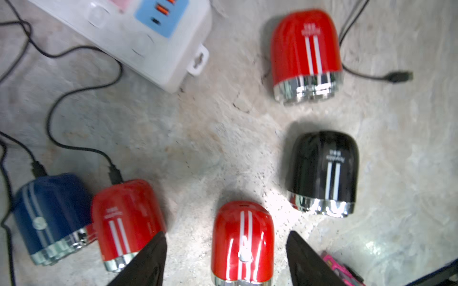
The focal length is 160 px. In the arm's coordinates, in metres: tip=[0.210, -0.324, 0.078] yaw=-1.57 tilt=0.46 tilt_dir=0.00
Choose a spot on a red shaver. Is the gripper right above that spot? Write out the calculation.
Red shaver: pixel (244, 235)
Spot straight below the gripper: (226, 202)
Error right in the picture ~ 0.015 m
Error up in the picture ~ -0.021 m
Picture right, in the arm's axes = (cos(yaw), sin(yaw)) = (cos(-1.57), sin(-1.57)) = (0.001, -1.000)
Picture up, in the arm's axes = (-sin(yaw), cos(yaw)) = (1.000, 0.001)
Move = error right * picture right + error up * picture up = 0.015 * (0.001, -1.000) + (-0.021) * (1.000, 0.001) = (-0.021, -0.015) m
Goal = tip + move = (0.210, -0.324) + (-0.021, -0.015) = (0.189, -0.339) m
Length of the move = sqrt((-0.021)**2 + (-0.015)**2) = 0.026 m
Lined up (within 0.02 m)? 0.026 >= 0.02, so no
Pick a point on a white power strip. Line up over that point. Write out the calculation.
White power strip: pixel (163, 58)
Spot straight below the gripper: (226, 202)
Error right in the picture ~ -0.052 m
Error up in the picture ~ 0.118 m
Picture right, in the arm's axes = (cos(yaw), sin(yaw)) = (cos(-1.57), sin(-1.57)) = (0.001, -1.000)
Picture up, in the arm's axes = (-sin(yaw), cos(yaw)) = (1.000, 0.001)
Move = error right * picture right + error up * picture up = -0.052 * (0.001, -1.000) + 0.118 * (1.000, 0.001) = (0.118, 0.052) m
Goal = tip + move = (0.210, -0.324) + (0.118, 0.052) = (0.328, -0.272) m
Length of the move = sqrt(0.118**2 + 0.052**2) = 0.129 m
Lined up already (within 0.02 m)? 0.129 >= 0.02, so no
